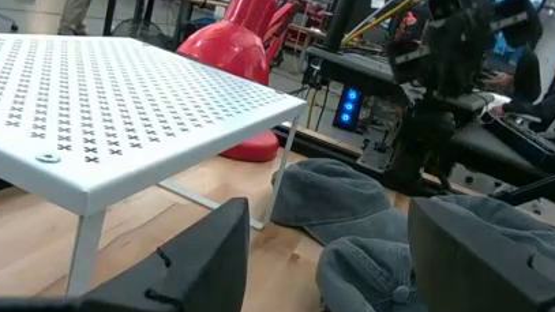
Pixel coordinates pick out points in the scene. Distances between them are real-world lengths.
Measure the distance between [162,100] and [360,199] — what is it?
0.869ft

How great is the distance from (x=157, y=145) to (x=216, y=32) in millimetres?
354

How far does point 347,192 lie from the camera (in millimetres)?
498

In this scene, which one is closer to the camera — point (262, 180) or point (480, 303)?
point (480, 303)

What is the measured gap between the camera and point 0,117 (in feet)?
0.698

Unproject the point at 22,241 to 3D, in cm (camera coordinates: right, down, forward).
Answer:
(-20.6, 6.9, 36.4)

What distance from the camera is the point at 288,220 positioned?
1.699ft

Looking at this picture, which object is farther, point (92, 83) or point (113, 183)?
point (92, 83)

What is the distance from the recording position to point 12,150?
0.187 m

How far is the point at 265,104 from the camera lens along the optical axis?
384 mm

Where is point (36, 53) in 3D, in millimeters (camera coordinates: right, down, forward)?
(-182, -78, 334)

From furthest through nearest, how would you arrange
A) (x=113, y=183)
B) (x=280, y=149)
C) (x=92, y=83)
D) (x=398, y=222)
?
(x=280, y=149)
(x=398, y=222)
(x=92, y=83)
(x=113, y=183)

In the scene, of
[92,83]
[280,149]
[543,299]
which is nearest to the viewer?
[543,299]

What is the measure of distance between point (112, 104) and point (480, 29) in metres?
0.520

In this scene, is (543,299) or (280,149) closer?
(543,299)

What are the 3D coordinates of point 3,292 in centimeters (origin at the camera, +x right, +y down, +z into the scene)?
(-19.0, 9.5, 31.4)

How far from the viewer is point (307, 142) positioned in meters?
0.837

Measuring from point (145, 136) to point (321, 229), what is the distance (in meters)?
0.298

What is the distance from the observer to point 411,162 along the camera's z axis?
758 millimetres

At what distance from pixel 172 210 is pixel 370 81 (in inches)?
28.91

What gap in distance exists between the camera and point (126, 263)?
1.238 feet

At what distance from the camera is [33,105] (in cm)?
24.0

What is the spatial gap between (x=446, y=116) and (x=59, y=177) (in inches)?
26.23
